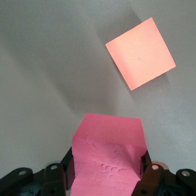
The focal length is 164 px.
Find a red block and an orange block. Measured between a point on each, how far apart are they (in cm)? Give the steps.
Red block: pixel (109, 134), depth ~ 13.8 cm
Orange block: pixel (140, 53), depth ~ 18.4 cm
Gap in the image plane ~ 8.7 cm
Depth gap = 18.4 - 13.8 = 4.6 cm
Straight-line distance = sqrt(gap in the image plane**2 + depth gap**2) = sqrt(8.7**2 + 4.6**2) = 9.8 cm
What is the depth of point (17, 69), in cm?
25.0
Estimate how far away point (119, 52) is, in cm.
18.4
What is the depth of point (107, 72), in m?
0.249
